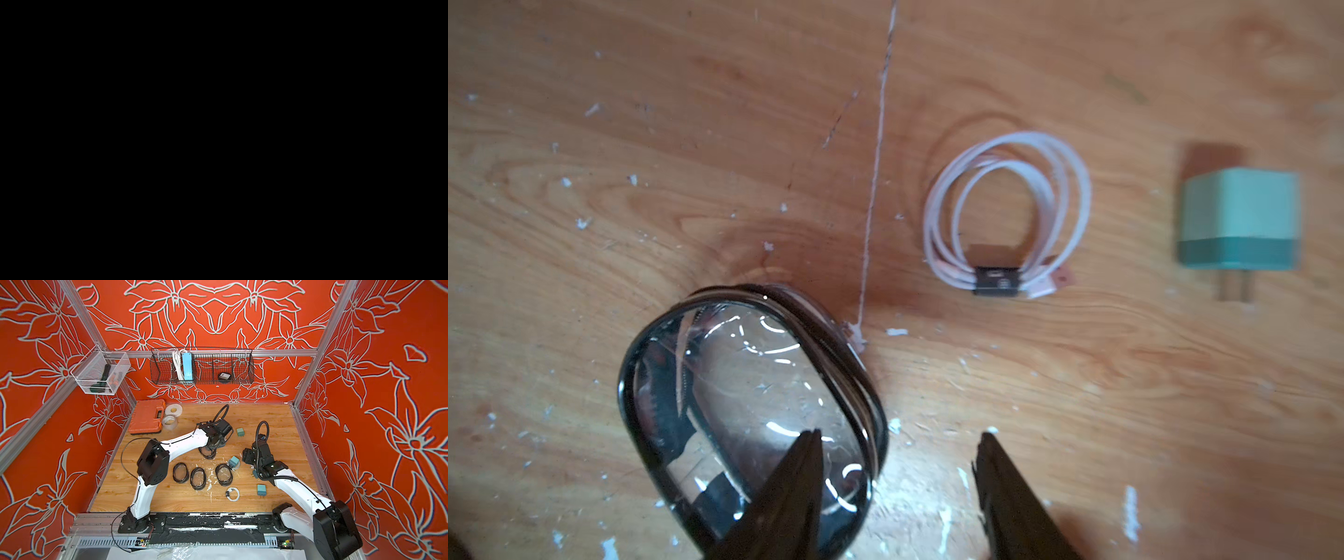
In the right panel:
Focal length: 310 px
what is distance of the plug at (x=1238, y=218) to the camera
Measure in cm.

14.9 cm.

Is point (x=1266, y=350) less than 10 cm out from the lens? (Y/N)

N.

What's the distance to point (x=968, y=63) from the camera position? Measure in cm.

15.8 cm.

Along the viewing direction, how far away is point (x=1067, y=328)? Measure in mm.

164 mm.

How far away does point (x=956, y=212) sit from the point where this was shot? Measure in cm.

15.7 cm.

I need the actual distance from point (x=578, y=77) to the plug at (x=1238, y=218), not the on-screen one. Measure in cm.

30.7 cm.

